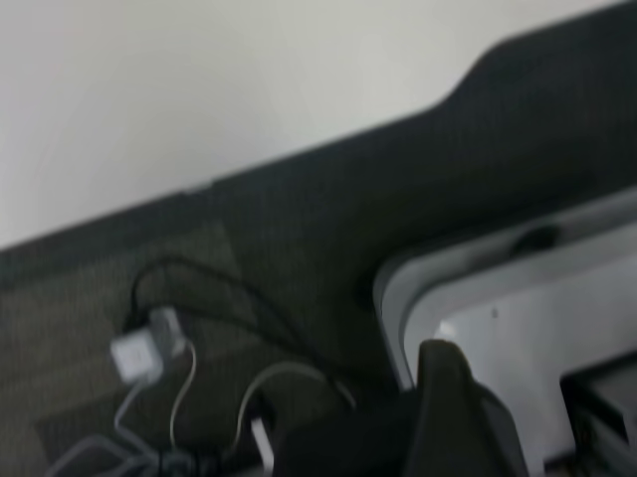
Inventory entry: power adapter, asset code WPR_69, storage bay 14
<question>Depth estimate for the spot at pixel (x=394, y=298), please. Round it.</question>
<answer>0.9 m</answer>
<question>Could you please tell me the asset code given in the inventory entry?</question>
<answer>WPR_69</answer>
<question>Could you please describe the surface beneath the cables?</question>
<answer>A dark grey, carpet-like floor</answer>
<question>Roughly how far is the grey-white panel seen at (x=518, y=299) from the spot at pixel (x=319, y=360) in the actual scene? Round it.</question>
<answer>0.7 m</answer>
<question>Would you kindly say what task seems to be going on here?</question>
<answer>No clear task can be made out from this blurry view.</answer>
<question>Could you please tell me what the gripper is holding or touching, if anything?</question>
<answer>Nothing that can be clearly seen</answer>
